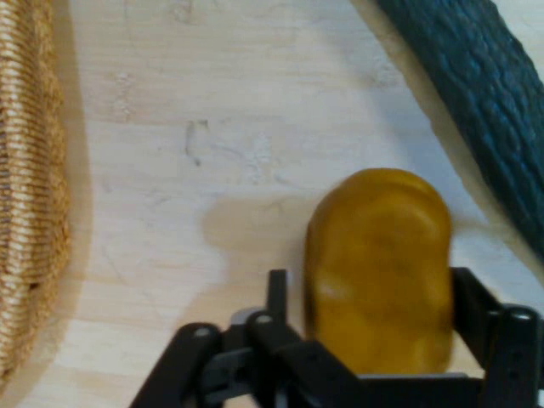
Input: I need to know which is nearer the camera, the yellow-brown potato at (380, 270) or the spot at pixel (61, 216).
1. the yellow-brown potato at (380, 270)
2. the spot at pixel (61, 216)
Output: 1.
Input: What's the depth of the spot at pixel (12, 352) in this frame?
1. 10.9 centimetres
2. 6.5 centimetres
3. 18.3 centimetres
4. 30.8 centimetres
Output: 3.
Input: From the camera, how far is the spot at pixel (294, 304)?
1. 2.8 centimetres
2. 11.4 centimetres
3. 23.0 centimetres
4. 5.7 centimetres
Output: 3.
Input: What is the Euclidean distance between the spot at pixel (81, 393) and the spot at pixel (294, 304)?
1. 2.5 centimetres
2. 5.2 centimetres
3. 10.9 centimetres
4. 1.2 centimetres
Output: 3.
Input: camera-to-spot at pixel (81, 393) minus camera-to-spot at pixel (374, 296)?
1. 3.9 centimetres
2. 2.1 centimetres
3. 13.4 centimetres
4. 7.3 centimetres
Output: 4.
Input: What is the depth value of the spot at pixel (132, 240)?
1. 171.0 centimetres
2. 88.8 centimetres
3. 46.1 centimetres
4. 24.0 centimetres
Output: 4.
